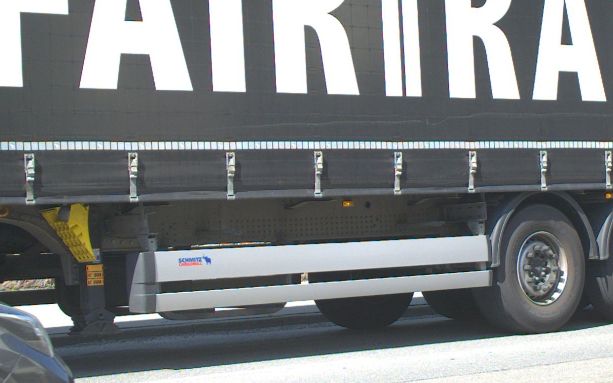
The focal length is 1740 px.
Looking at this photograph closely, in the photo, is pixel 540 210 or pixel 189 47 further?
pixel 540 210

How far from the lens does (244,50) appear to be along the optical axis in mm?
12051

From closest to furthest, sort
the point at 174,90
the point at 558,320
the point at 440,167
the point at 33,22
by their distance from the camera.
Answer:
the point at 33,22 → the point at 174,90 → the point at 440,167 → the point at 558,320

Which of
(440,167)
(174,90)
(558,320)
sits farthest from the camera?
(558,320)

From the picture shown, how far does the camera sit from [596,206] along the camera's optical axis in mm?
14868

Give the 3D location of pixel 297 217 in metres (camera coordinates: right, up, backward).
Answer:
(-0.07, -0.19, -12.84)

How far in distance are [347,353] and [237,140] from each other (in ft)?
6.61

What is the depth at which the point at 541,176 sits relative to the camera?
13.8 metres

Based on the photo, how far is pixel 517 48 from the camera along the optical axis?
13.7 metres

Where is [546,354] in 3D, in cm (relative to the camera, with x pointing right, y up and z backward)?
(173, -116, -1251)

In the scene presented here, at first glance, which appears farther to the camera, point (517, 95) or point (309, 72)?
point (517, 95)

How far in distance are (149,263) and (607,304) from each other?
13.2 ft

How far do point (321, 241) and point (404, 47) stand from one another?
157 centimetres

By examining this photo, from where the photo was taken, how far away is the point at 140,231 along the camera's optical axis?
1174 centimetres

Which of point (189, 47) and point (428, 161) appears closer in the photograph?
point (189, 47)

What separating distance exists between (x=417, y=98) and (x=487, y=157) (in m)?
0.81

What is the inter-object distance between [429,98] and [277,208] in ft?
4.66

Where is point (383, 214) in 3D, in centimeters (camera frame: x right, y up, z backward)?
(60, -18, -1351)

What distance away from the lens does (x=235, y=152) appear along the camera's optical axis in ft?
39.2

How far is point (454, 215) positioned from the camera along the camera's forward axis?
13930mm

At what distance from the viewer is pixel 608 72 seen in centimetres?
1437

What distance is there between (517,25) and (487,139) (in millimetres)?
1005

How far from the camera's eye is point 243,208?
1270 cm
